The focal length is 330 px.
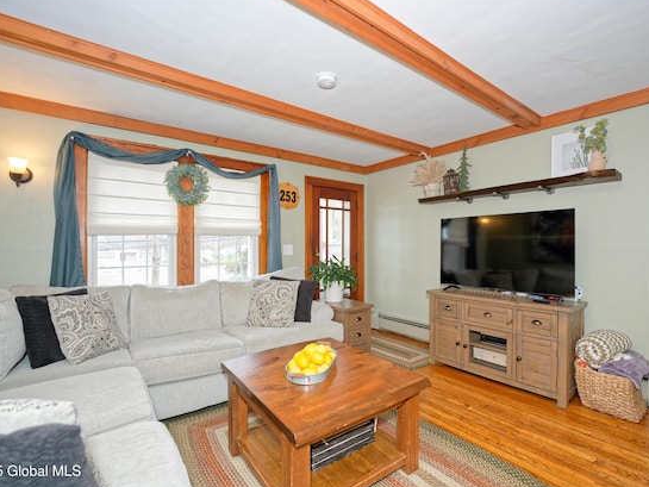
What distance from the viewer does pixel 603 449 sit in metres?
1.96

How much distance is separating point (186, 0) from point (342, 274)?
2898mm

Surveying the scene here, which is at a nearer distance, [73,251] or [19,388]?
[19,388]

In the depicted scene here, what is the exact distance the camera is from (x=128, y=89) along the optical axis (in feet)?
8.63

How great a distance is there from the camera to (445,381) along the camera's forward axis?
9.85 ft

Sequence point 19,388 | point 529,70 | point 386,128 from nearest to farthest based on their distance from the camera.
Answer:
point 19,388
point 529,70
point 386,128

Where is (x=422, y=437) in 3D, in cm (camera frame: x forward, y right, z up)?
(215, 64, -126)

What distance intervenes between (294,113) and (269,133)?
792 mm

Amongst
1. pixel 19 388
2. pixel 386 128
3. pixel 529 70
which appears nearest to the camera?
pixel 19 388

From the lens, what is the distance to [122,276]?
3331 millimetres

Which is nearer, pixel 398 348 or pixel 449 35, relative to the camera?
pixel 449 35

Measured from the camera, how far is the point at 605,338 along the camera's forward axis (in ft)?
7.95

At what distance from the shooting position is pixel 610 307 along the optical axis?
104 inches

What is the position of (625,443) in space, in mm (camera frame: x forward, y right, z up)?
(2009, 1893, -1255)

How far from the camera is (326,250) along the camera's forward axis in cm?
469

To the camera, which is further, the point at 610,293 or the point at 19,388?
the point at 610,293

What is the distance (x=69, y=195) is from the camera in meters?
2.94

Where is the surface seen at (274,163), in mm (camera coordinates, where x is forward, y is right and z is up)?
(4166, -612, 994)

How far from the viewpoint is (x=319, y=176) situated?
15.0 feet

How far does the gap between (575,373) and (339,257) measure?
3.00 meters

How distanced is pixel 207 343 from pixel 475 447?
196 cm

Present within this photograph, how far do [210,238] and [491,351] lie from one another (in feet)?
10.2

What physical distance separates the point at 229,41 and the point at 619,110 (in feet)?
9.87
